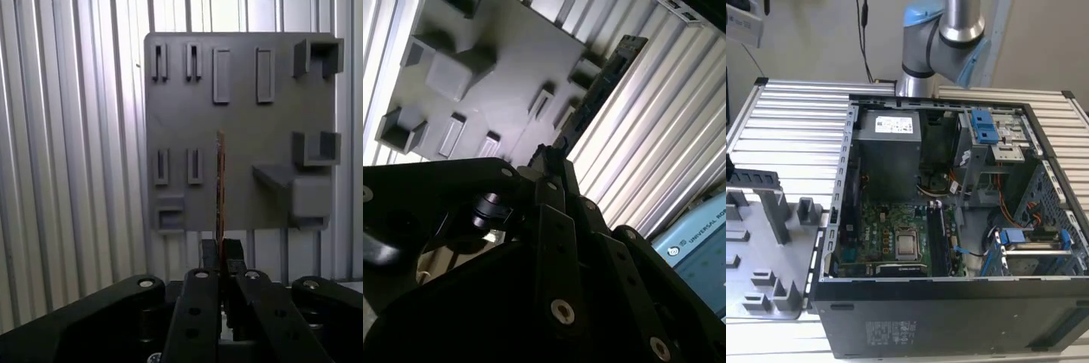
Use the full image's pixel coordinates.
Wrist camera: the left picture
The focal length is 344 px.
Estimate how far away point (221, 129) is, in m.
0.37
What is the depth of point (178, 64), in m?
0.36
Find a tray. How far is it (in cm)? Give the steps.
Location: (261, 121)
Endpoints: (243, 33), (245, 229)
Apparent span = √((245 - 243)² + (229 - 33)²) = 196 px
Real span ≈ 21.5 cm
Depth = focal length · real span / apparent span = 344 · 21.5 / 196 = 37.7 cm
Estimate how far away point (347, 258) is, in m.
0.40
